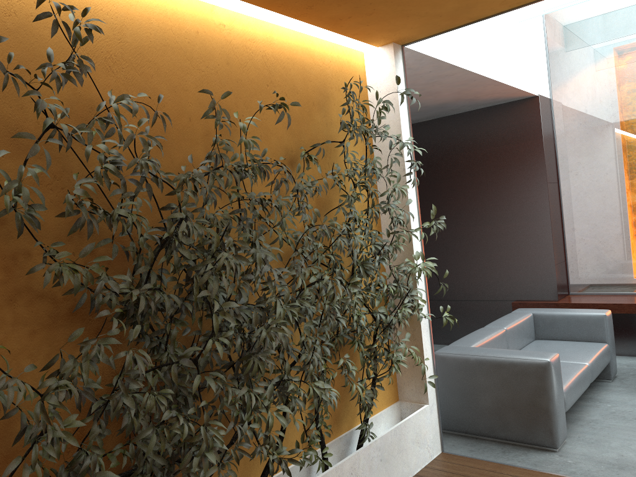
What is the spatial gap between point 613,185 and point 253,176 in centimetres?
522

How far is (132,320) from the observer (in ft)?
7.41

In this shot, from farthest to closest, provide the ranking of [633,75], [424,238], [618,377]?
1. [424,238]
2. [633,75]
3. [618,377]

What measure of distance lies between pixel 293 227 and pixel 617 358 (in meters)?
4.50

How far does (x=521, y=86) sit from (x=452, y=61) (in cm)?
169

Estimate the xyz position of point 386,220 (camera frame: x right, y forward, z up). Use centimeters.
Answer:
(50, 406, 13)

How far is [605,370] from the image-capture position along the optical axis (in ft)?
17.2

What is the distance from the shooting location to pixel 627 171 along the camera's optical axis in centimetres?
627

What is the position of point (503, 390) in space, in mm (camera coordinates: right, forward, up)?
(1367, 4061, -1124)

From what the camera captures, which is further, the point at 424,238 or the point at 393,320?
the point at 424,238

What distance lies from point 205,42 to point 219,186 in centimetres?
81

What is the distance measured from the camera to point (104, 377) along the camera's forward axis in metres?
2.34

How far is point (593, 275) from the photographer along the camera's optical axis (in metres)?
6.59

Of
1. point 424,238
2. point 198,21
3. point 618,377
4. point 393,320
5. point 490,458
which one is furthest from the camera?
point 424,238

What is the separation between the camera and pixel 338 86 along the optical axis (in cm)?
379

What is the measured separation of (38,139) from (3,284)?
557 mm

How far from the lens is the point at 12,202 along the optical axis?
1.94 meters

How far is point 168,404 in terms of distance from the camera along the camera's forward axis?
7.74 ft

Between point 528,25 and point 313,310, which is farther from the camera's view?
point 528,25

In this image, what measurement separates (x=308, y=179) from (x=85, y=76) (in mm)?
1403

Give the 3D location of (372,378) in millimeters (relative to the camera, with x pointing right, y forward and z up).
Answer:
(343, 3438, -874)

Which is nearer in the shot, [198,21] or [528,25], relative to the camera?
[198,21]

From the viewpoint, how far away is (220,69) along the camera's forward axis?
2.96m
